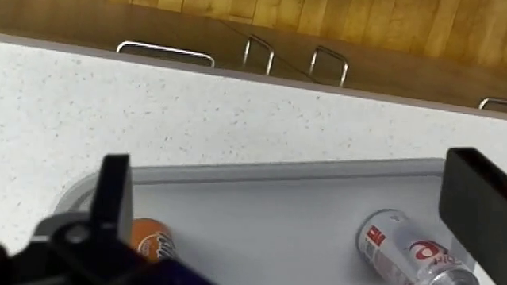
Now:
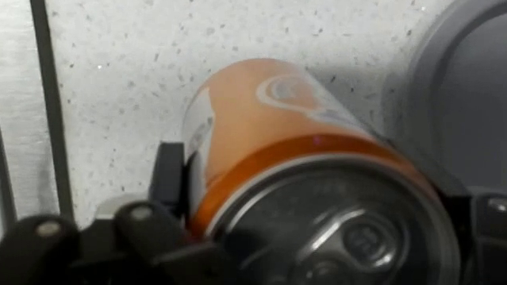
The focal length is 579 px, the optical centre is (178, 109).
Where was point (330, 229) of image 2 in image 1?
out of view
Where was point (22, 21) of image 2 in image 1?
out of view
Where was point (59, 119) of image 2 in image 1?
out of view
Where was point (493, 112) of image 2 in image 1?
hidden
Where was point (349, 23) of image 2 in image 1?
[31, 177]
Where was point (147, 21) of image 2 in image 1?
out of view
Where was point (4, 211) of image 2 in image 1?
out of view
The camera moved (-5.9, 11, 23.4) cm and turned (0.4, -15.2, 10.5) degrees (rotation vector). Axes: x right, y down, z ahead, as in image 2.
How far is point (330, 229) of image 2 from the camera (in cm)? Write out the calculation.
Same point in image 1: out of view, so can't triangulate
Depth ~ 13.4 cm
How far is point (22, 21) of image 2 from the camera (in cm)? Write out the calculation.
Same point in image 1: out of view, so can't triangulate
Depth ~ 26.7 cm
